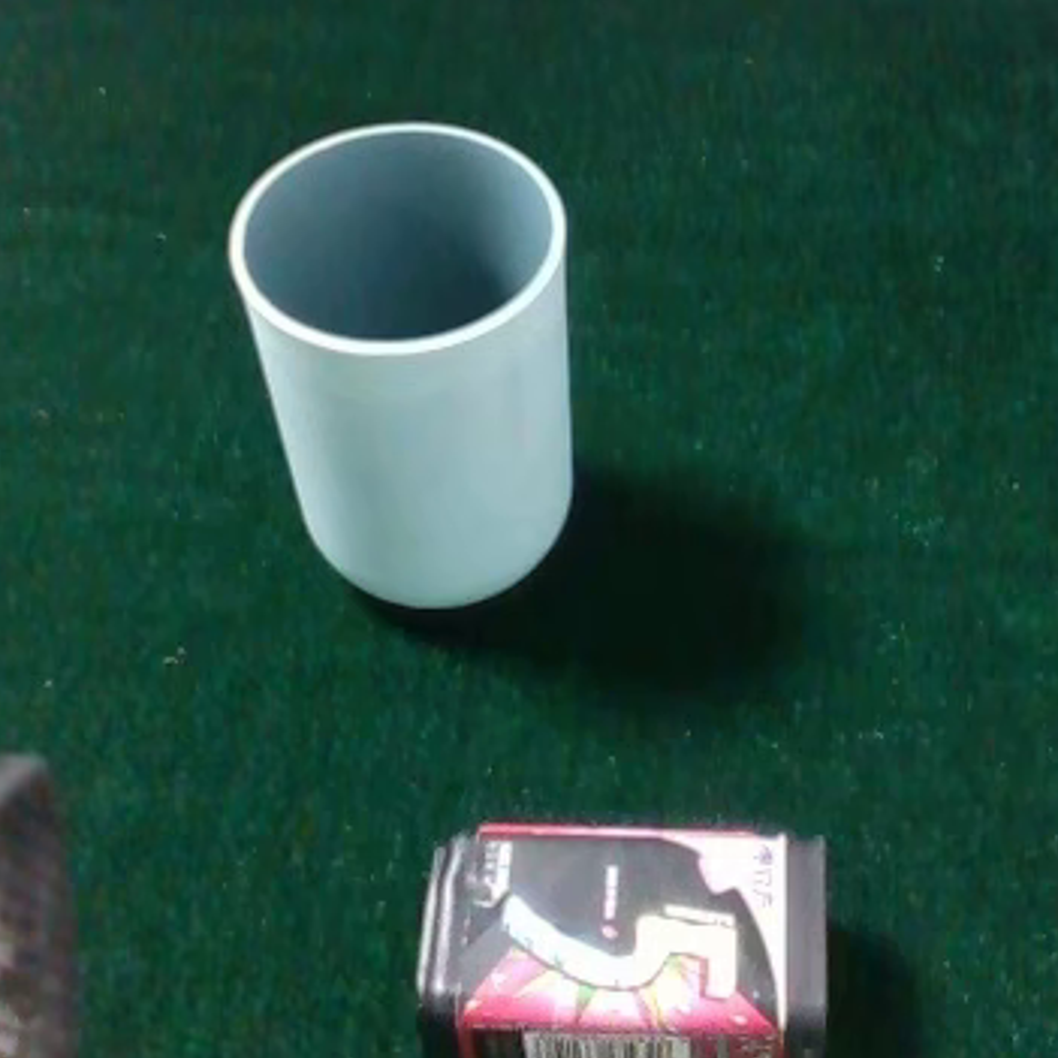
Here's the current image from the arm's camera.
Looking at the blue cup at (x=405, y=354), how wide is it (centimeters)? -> 6.6 cm
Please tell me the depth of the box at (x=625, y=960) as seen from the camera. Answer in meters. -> 0.348 m
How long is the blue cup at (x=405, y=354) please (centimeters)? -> 11.4 cm
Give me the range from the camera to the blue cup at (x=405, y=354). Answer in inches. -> 14.5 in
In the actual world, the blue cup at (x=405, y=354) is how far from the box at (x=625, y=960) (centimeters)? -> 12.7 cm
